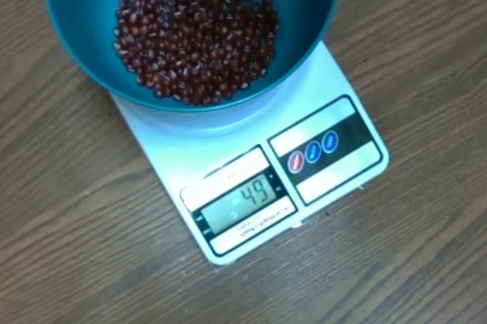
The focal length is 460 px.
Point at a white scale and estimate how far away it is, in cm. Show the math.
Position in the image: (261, 160)
Endpoints: (165, 184), (347, 82)
Size in the image = √((347 − 165)² + (184 − 82)²) = 209 px
Actual size ≈ 15.2 cm
Distance from the camera = focal length × actual size / size in the image = 460 × 15.2 / 209 = 33.5 cm
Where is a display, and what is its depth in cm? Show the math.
Position in the image: (251, 195)
Endpoints: (208, 222), (270, 185)
Size in the image = √((270 − 208)² + (222 − 185)²) = 72 px
Actual size ≈ 5.2 cm
Distance from the camera = focal length × actual size / size in the image = 460 × 5.2 / 72 = 33.2 cm
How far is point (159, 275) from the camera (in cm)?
34.5
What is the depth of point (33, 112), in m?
0.356
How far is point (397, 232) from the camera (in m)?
0.346
